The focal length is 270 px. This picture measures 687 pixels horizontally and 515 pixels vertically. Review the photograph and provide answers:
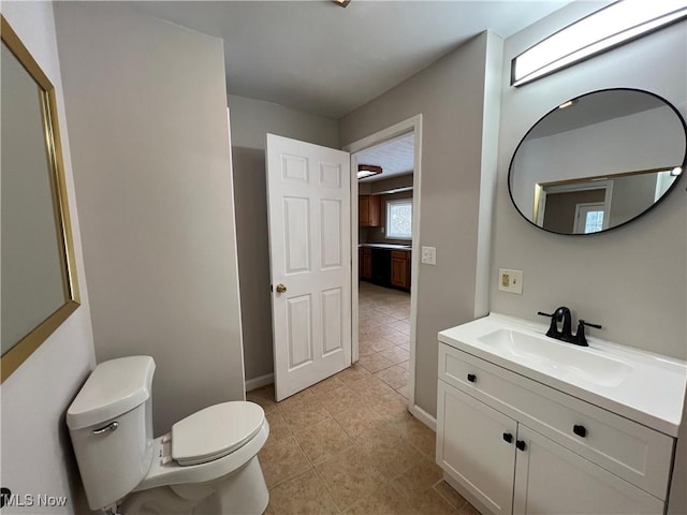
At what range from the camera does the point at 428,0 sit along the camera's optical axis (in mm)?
1187

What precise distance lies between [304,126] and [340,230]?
3.14 feet

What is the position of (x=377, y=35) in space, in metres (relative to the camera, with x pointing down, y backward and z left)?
(-1.16, -1.40, -0.18)

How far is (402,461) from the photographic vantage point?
155 cm

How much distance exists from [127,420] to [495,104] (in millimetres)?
2189

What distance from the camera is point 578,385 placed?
2.86 ft

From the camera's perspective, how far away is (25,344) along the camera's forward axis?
25.1 inches

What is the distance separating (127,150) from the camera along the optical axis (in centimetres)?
124

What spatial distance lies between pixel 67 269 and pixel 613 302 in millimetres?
2161

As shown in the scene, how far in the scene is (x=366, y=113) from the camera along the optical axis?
2.17m

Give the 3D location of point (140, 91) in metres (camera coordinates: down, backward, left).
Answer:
(-0.78, -1.25, 0.96)

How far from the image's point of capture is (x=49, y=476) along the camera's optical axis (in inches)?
30.5

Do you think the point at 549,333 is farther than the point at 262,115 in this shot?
No

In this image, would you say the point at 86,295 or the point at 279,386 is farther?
the point at 279,386

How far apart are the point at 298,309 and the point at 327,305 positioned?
0.95 ft

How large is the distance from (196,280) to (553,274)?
1826 mm

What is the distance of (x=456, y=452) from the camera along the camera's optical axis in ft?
4.25

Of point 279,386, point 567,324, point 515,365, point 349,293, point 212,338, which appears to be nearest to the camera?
point 515,365

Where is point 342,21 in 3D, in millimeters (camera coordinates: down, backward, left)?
(-1154, -1306, 3)

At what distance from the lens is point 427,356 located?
1812 mm

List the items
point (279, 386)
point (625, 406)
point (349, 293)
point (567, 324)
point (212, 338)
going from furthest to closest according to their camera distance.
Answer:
point (349, 293)
point (279, 386)
point (212, 338)
point (567, 324)
point (625, 406)

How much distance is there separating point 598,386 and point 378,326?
9.50ft

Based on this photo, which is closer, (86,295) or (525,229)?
(86,295)
